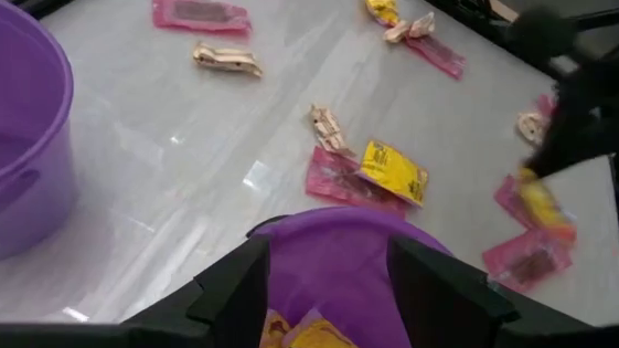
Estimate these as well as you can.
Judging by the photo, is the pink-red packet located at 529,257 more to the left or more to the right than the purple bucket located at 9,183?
right

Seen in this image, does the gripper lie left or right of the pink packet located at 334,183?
left

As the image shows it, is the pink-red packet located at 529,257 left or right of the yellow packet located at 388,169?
right

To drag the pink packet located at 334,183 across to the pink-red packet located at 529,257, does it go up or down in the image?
down

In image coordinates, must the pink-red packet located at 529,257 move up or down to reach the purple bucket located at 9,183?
up

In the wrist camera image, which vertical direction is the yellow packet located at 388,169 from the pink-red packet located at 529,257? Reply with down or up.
up

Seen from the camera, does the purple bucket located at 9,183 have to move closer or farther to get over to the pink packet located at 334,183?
farther

